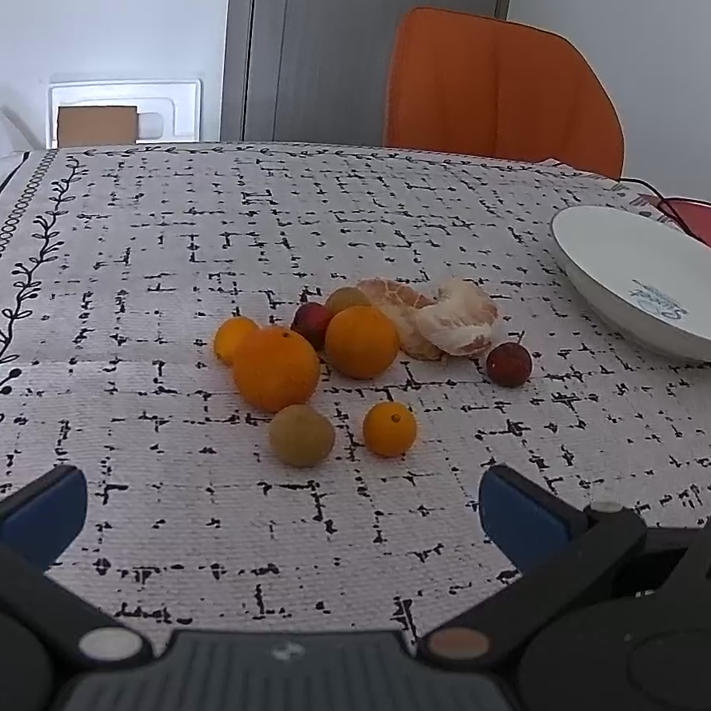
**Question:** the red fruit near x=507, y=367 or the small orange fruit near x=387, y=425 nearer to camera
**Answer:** The small orange fruit

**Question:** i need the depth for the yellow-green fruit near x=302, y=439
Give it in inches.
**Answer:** 9.8 inches

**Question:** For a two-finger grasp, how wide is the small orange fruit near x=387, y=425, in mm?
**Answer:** 25 millimeters

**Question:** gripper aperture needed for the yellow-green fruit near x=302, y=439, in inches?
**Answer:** 1.1 inches

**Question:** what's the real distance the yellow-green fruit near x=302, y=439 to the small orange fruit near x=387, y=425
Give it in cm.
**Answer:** 4.0 centimeters

